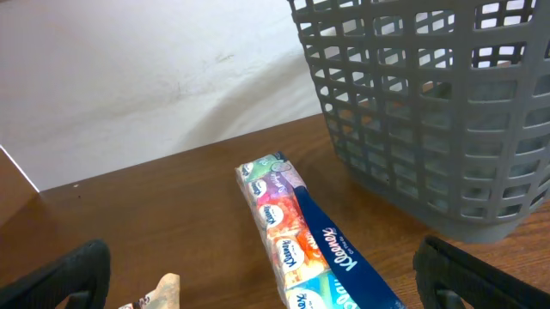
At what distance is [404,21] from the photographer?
0.643ft

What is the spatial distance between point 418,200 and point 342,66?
0.521 feet

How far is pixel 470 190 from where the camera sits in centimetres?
23.1

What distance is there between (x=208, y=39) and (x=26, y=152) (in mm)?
480

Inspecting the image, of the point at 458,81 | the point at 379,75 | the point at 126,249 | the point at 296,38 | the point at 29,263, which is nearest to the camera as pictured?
the point at 458,81

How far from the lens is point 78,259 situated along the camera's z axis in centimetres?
8.0

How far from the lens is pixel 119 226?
0.450 meters

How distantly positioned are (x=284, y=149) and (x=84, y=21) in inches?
17.02

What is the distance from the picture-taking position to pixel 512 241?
263mm

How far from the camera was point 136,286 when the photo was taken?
0.333 m

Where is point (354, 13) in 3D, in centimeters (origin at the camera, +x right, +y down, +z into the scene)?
(6.0, -11.0, 21.3)

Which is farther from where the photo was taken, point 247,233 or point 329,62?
point 247,233

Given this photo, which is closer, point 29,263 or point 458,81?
point 458,81

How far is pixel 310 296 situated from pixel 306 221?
0.248ft

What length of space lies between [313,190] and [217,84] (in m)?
0.315

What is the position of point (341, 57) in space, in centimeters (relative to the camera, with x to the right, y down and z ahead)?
(6.1, -9.2, 26.3)

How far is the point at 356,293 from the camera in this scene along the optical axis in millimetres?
201

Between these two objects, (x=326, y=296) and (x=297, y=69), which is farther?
(x=297, y=69)

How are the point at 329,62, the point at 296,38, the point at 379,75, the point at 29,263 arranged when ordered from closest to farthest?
the point at 379,75 → the point at 329,62 → the point at 29,263 → the point at 296,38

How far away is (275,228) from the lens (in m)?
0.275

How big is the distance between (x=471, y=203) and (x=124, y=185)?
1.917 feet

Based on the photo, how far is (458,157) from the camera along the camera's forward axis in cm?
21.4

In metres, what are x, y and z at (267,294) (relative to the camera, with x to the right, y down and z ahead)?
(-0.009, 0.141, 0.281)
